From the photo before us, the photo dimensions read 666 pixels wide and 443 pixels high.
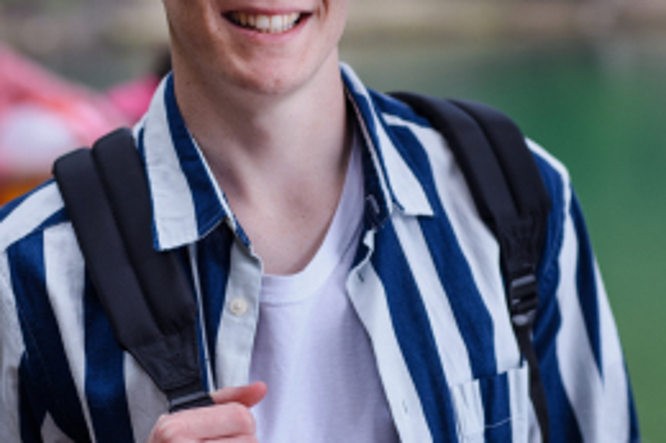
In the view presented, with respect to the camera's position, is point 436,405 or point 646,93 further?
point 646,93

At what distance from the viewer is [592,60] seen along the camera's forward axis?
69.5 feet

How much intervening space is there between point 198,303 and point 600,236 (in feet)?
30.4

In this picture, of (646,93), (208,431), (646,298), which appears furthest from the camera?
(646,93)

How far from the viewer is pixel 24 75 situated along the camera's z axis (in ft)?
12.5

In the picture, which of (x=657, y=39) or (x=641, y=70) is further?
(x=657, y=39)

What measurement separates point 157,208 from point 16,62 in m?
2.75

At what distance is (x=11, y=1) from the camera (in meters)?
26.4

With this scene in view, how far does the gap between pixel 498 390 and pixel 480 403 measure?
3 cm

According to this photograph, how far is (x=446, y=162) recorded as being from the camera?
135 centimetres

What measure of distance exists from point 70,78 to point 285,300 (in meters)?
21.5

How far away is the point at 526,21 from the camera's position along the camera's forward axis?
85.9ft

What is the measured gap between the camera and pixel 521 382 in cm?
132

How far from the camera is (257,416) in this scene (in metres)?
1.25

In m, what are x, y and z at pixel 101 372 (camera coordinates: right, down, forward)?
(-0.21, 0.14, 1.17)

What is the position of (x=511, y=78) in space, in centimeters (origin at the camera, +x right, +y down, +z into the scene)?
(270, -217, 1904)

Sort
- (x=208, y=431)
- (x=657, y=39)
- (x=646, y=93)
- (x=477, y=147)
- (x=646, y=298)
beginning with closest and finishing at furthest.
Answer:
(x=208, y=431) < (x=477, y=147) < (x=646, y=298) < (x=646, y=93) < (x=657, y=39)

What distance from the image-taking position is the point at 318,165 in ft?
4.34

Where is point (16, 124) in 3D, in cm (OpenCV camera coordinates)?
(-89, -27, 353)

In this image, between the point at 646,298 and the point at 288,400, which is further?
the point at 646,298

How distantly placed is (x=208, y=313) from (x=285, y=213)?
15cm

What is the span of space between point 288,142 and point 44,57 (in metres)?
24.8

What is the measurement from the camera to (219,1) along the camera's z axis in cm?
122
